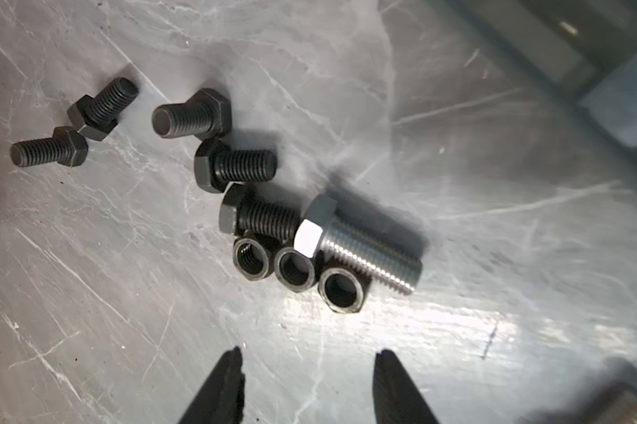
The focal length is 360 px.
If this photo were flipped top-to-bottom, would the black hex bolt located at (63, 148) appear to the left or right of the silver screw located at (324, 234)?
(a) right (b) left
b
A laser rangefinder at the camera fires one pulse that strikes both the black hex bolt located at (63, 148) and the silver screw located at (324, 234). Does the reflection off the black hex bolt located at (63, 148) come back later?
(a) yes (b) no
a
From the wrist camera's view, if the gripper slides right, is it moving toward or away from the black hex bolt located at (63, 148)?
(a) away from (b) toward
a
